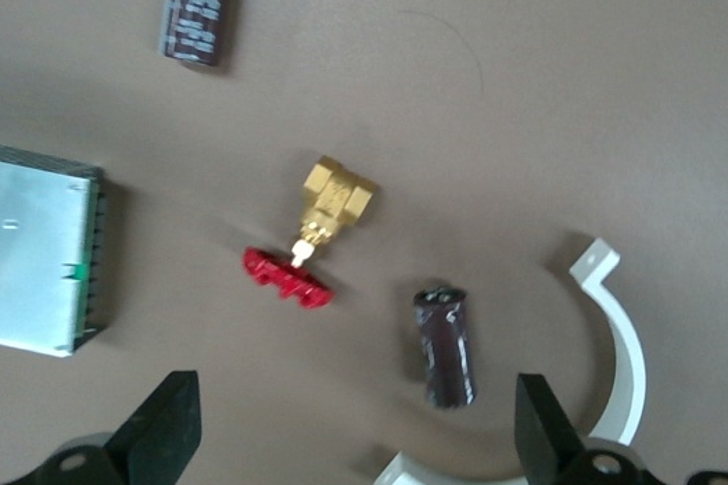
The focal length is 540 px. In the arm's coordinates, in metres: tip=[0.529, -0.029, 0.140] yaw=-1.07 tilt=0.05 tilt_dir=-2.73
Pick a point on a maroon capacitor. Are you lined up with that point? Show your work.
Maroon capacitor: pixel (445, 347)
Going straight down, the gripper lands at: (374, 272)
Gap right in the image ≈ 0.039 m
Gap up in the image ≈ -0.034 m
Image right, in the arm's axes = (cos(yaw), sin(yaw)) = (cos(-1.07), sin(-1.07)) = (0.480, -0.877)
Image up, in the arm's axes = (-sin(yaw), cos(yaw)) = (0.877, 0.480)
Move = gap right × image right + gap up × image up = 0.039 × (0.480, -0.877) + (-0.034) × (0.877, 0.480) = (-0.011, -0.051) m
New position = tip + move = (0.529, -0.029) + (-0.011, -0.051) = (0.518, -0.080) m
Distance to move = √((-0.011)² + (-0.051)²) = 0.052 m
Lined up (within 0.02 m)? 0.052 ≥ 0.02, so no
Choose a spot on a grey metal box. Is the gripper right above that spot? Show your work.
Grey metal box: pixel (20, 263)
Going straight down, the gripper lands at: (374, 272)
Gap right in the image ≈ -0.181 m
Gap up in the image ≈ 0.018 m
Image right, in the arm's axes = (cos(yaw), sin(yaw)) = (cos(-1.07), sin(-1.07)) = (0.480, -0.877)
Image up, in the arm's axes = (-sin(yaw), cos(yaw)) = (0.877, 0.480)
Move = gap right × image right + gap up × image up = -0.181 × (0.480, -0.877) + 0.018 × (0.877, 0.480) = (-0.071, 0.167) m
New position = tip + move = (0.529, -0.029) + (-0.071, 0.167) = (0.458, 0.138) m
Distance to move = √((-0.071)² + 0.167²) = 0.181 m
Lined up (within 0.02 m)? 0.181 ≥ 0.02, so no
